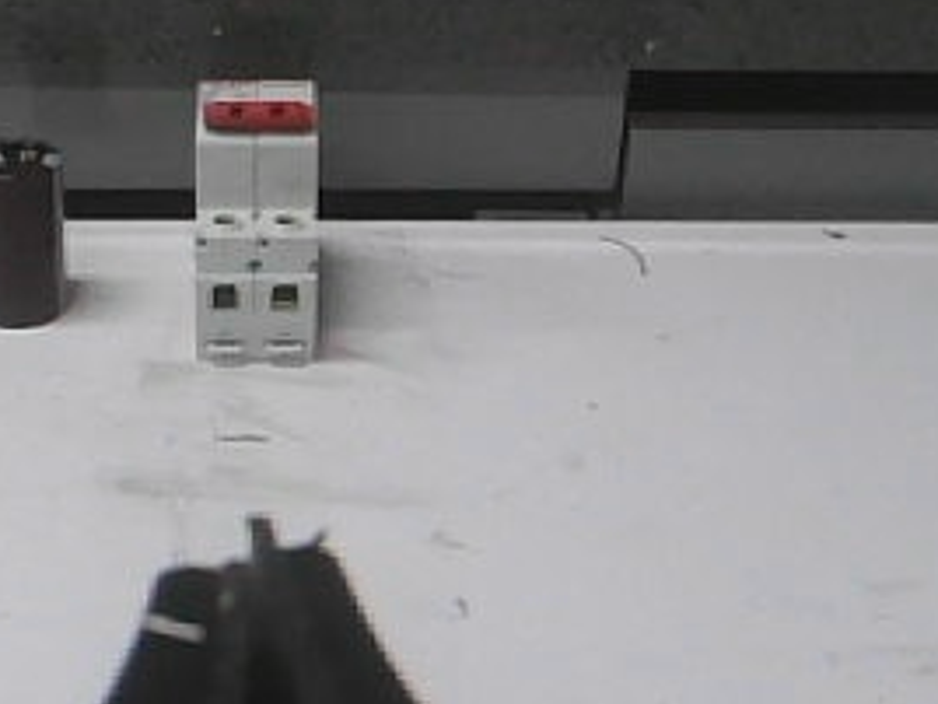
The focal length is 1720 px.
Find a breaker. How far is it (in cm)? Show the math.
Position in the image: (260, 120)
Opposite edges: (257, 82), (257, 359)
Size in the image = 359 - 82 = 277 px
Real size ≈ 8.1 cm
Depth = focal length · real size / size in the image = 1720 · 8.1 / 277 = 50.3 cm
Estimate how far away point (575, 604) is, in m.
0.408
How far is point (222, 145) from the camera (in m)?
0.492
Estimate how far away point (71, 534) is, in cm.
43.5
